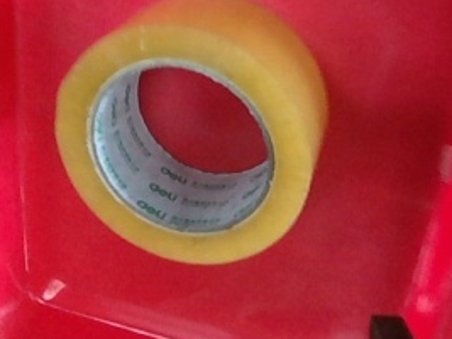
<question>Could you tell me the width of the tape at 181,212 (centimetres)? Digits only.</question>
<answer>12.0</answer>
